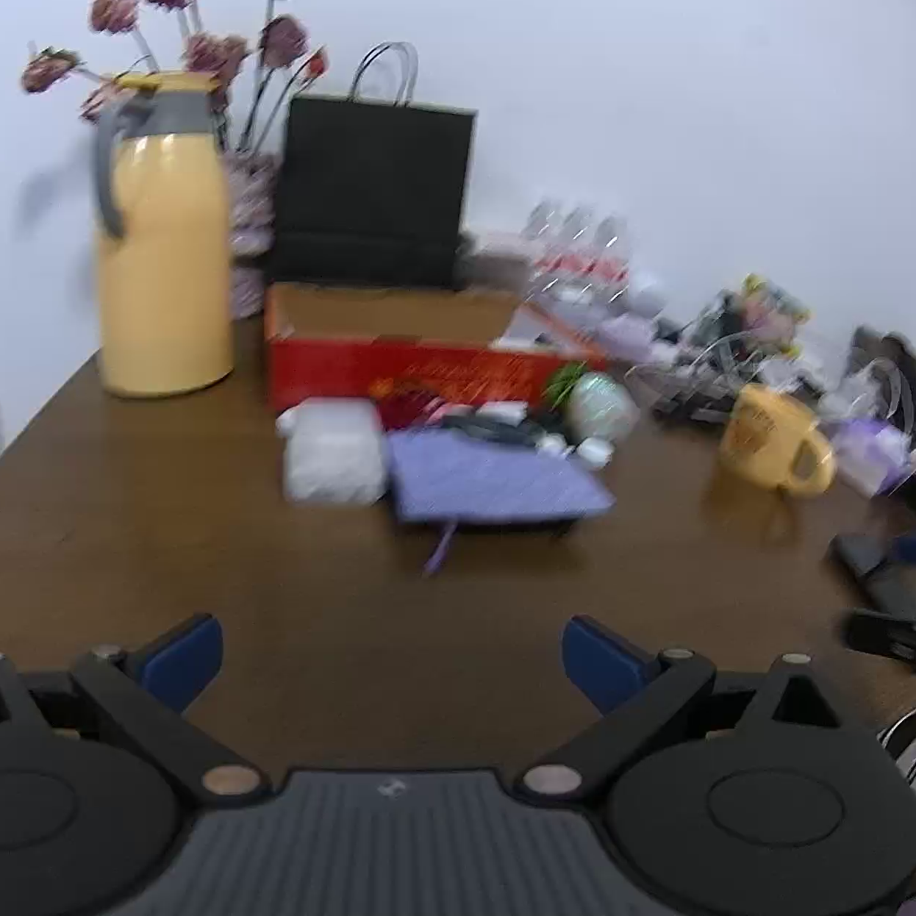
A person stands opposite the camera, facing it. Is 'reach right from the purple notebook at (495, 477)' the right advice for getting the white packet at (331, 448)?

yes

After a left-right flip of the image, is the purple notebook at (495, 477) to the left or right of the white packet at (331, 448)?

left

